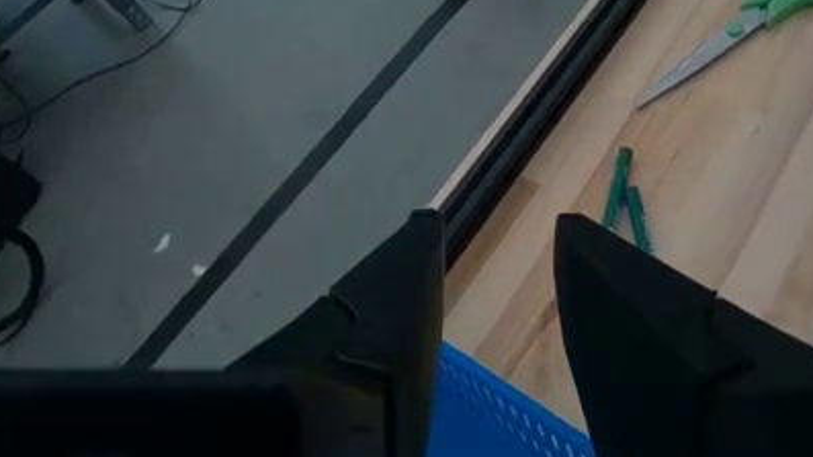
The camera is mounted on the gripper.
Is the bright-blue plastic bin seen at 508,453 less than 40 centimeters from the gripper's fingertips? (yes/no) yes
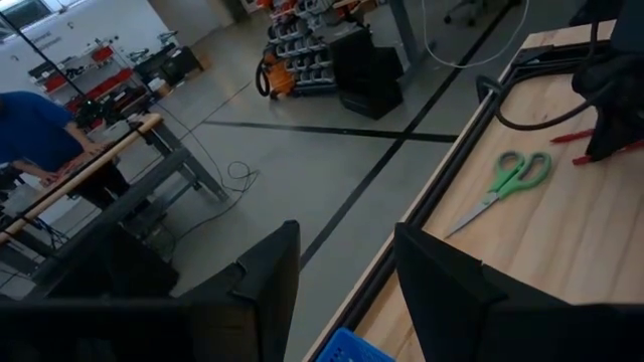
Is the green-handled scissors seen at 513,180 less than 110 centimeters from the gripper's fingertips? (yes/no) yes
